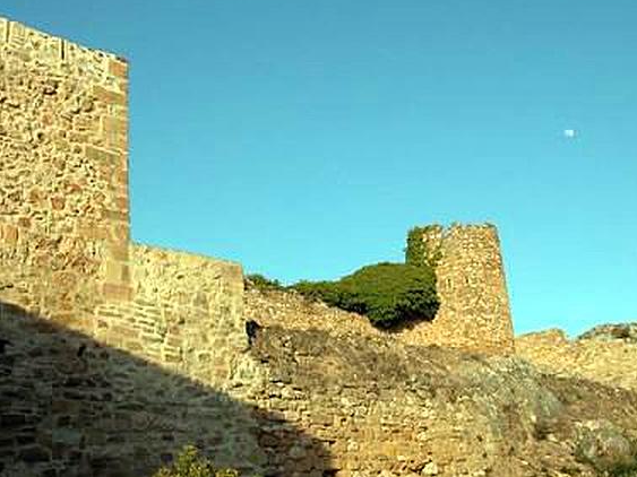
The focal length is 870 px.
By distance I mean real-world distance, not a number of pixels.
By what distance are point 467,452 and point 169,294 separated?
6927 millimetres

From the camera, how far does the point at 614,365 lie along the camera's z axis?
29.1 metres

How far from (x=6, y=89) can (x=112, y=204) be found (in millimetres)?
2158

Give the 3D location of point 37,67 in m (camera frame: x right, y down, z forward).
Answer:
(-3.99, -2.44, 12.25)

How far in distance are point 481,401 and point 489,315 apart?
1396 cm

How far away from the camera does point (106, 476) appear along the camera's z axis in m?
11.5

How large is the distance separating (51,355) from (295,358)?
466cm

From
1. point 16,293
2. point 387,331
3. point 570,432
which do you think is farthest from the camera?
point 387,331

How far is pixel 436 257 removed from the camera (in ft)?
105

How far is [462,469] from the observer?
53.0 ft

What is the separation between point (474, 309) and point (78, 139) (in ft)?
68.3

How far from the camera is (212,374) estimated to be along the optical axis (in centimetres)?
1320

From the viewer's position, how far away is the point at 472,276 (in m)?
31.2

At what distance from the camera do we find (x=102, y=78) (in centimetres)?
1306

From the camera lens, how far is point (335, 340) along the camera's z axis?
635 inches

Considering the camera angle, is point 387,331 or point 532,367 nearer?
point 532,367

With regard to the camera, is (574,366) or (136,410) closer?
(136,410)

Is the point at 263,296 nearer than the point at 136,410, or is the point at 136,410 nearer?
the point at 136,410

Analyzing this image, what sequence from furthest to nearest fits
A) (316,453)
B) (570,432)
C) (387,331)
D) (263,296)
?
1. (387,331)
2. (263,296)
3. (570,432)
4. (316,453)

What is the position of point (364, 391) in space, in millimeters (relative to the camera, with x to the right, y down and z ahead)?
(820, 2715, 15366)

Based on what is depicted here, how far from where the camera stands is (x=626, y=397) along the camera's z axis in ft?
72.4

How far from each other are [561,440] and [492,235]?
1480 cm

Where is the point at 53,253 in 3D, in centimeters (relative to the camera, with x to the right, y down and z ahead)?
(-363, 21, 1179)
